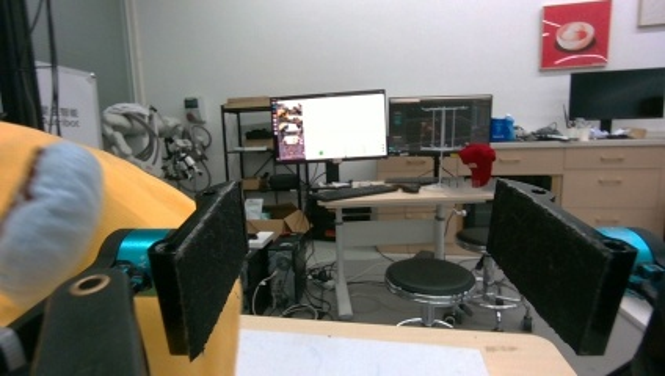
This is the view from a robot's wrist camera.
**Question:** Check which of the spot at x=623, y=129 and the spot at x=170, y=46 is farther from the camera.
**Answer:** The spot at x=170, y=46.

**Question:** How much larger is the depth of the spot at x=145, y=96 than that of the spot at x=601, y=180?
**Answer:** 1.14 m.

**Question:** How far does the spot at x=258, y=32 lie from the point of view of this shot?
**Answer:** 3.24 m.

